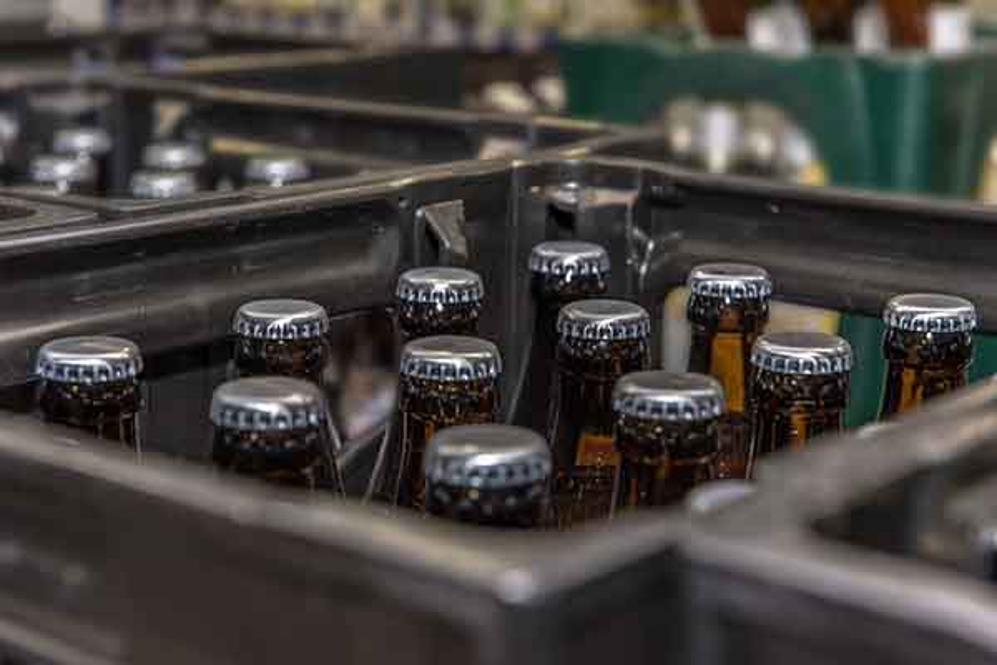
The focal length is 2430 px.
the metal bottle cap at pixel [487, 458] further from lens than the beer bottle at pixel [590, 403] No
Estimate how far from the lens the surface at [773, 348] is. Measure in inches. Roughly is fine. 29 inches
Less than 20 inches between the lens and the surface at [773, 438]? No
